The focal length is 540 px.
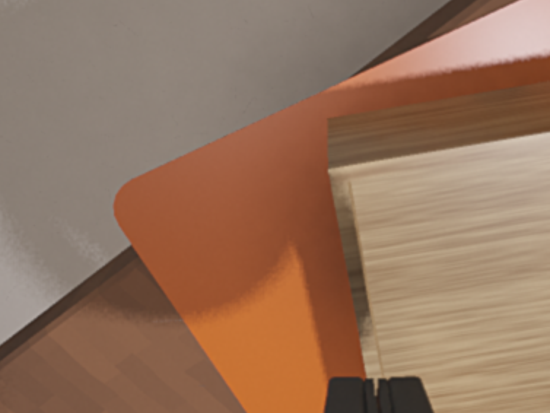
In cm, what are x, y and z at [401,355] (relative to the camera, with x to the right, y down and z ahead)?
(4.4, 5.1, 18.6)

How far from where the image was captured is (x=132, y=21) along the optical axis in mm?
1074

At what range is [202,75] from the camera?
1106 millimetres

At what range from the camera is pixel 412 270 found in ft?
0.56

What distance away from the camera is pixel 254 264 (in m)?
0.18

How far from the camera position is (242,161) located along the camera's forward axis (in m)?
0.17

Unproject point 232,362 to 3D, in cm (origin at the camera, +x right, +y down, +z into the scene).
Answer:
(-1.4, 5.4, 19.6)

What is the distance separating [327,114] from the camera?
15.6 centimetres

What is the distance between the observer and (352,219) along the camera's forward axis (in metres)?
0.12

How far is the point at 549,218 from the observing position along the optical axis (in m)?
0.16

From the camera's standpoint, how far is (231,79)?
43.47 inches
